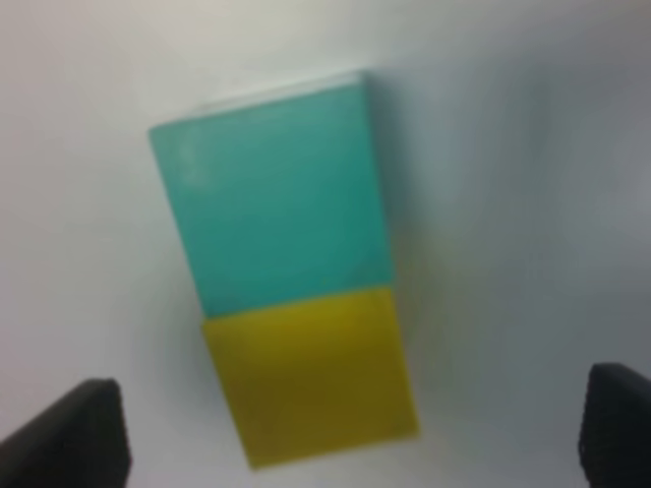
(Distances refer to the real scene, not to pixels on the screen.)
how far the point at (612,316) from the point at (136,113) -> Just about 14.6 cm.
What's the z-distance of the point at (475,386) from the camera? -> 18.9 cm.
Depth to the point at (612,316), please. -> Somewhere near 18.0 cm.
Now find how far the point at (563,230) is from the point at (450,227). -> Roughly 3.1 cm.
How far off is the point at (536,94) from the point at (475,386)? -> They're about 8.8 cm apart.
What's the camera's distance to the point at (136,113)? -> Roughly 16.4 cm from the viewpoint.
